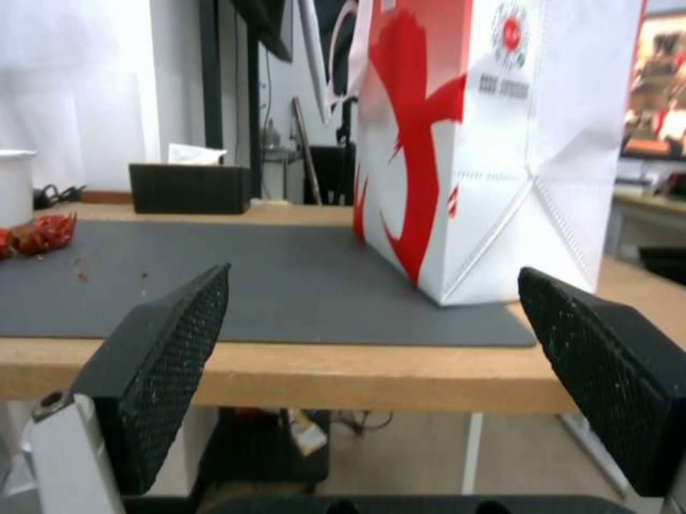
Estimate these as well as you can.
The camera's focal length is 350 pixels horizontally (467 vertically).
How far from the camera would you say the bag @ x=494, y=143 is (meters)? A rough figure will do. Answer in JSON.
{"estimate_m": 0.30}

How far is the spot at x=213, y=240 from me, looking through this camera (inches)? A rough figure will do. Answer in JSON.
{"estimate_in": 21}

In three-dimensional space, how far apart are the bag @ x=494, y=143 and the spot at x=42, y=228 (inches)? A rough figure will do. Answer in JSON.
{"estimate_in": 22}

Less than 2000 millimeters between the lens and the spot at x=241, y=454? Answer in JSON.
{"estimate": true}

